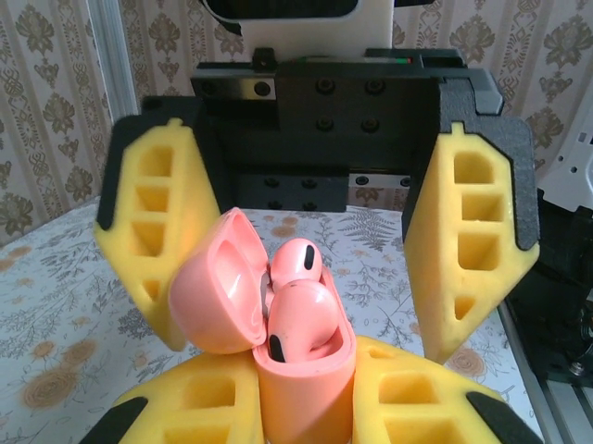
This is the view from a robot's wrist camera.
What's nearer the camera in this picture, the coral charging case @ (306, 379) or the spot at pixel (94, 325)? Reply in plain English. The coral charging case @ (306, 379) is closest.
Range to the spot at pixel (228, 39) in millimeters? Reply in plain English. About 676mm from the camera.
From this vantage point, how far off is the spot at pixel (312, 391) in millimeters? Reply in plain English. About 65mm.
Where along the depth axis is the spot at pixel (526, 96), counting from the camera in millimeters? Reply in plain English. Maybe 600mm.
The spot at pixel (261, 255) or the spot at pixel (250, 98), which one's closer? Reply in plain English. The spot at pixel (261, 255) is closer.
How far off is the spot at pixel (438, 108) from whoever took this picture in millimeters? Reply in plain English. Close to 107mm.
